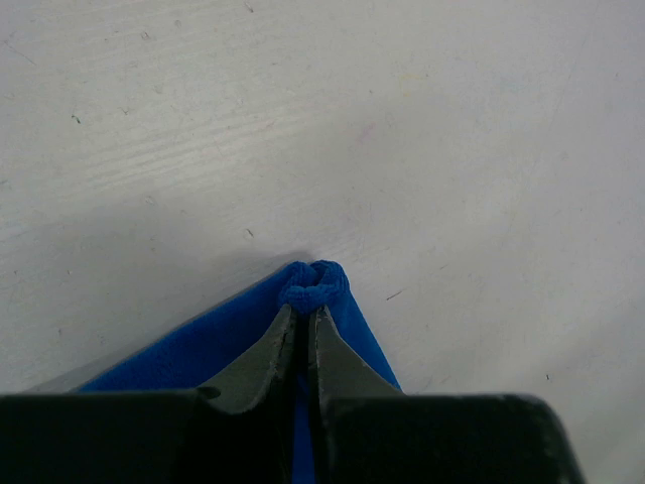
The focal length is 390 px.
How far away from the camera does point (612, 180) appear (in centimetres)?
27.4

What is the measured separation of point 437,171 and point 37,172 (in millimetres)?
177

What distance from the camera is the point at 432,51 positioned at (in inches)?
7.94

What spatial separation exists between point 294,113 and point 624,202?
0.840 feet

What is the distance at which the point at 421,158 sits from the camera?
205mm

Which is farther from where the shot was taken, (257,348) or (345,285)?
(345,285)

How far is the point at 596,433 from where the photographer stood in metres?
0.293

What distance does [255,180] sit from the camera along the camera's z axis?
16.9cm

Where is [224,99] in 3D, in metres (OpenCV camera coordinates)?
(-0.043, -0.060, 0.161)

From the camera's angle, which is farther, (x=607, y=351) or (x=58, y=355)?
(x=607, y=351)

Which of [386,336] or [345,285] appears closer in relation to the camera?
[345,285]

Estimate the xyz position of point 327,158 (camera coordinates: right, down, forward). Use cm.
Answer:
(-0.1, -4.0, 18.2)

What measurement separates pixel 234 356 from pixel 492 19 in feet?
0.727

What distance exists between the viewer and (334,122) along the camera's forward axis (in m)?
0.182

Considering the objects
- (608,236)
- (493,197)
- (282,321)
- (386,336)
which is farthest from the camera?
(608,236)

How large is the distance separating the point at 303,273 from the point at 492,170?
0.438 feet

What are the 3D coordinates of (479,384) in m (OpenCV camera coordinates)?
(0.091, 0.084, 0.236)

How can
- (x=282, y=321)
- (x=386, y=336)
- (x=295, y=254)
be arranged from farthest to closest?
(x=386, y=336)
(x=295, y=254)
(x=282, y=321)

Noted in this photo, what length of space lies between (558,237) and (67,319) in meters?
0.274

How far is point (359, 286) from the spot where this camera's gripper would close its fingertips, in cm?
5.2

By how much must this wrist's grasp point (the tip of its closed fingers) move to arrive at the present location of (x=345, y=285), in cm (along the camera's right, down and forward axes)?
(1.5, -0.7, 2.1)

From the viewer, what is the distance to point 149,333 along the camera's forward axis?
0.156 meters

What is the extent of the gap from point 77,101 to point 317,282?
112 mm

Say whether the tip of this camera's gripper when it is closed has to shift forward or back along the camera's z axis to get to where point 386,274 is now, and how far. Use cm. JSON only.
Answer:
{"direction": "forward", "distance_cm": 5.3}

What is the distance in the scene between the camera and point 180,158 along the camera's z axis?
0.511ft

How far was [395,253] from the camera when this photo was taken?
0.664ft

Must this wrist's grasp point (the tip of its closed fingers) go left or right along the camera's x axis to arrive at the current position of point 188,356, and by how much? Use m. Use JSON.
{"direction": "left", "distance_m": 0.048}
